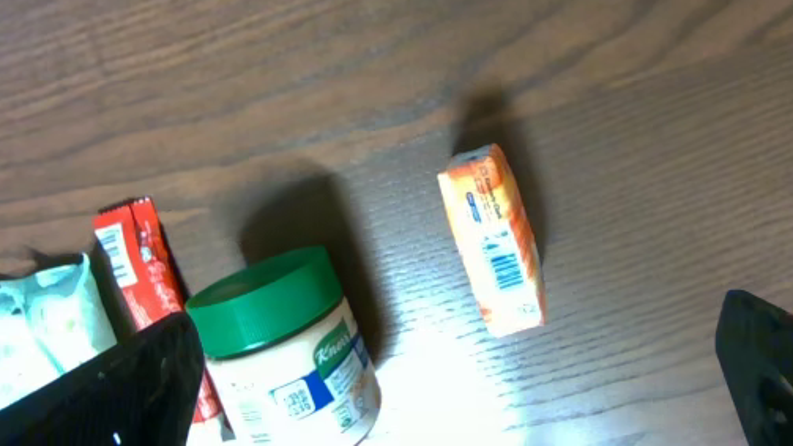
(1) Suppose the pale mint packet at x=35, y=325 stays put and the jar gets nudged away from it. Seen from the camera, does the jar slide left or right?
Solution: right
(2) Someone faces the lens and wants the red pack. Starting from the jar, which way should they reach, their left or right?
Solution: right
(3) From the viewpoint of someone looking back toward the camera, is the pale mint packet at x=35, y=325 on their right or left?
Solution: right
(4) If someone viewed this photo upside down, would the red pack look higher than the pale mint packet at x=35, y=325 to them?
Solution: no
